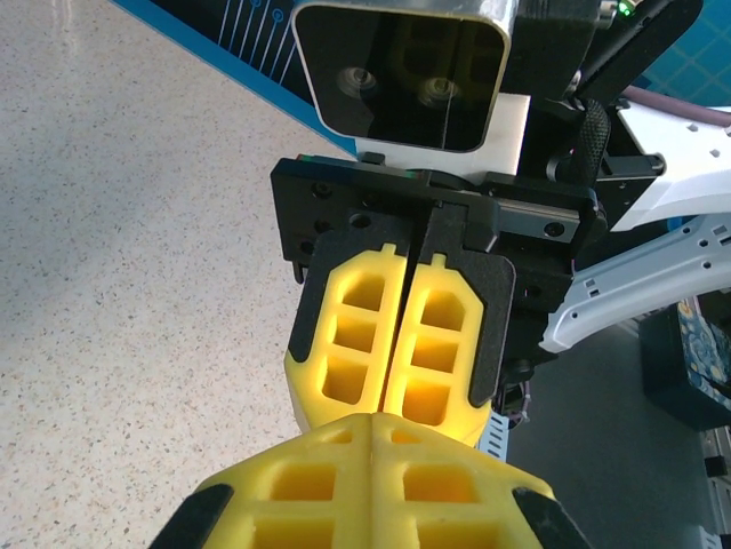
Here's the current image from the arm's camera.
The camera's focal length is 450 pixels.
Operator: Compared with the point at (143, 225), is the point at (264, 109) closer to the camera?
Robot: no
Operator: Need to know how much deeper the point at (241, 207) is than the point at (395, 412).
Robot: About 441 mm further away.
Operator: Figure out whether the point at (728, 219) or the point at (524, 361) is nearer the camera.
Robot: The point at (728, 219) is nearer.
